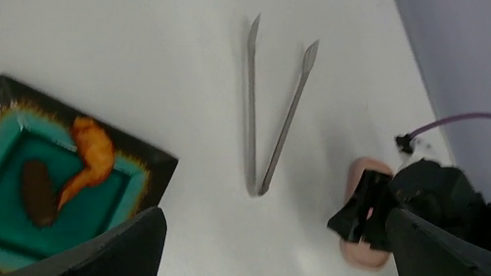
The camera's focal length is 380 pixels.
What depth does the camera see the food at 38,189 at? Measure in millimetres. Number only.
389
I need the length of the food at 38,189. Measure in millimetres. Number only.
71
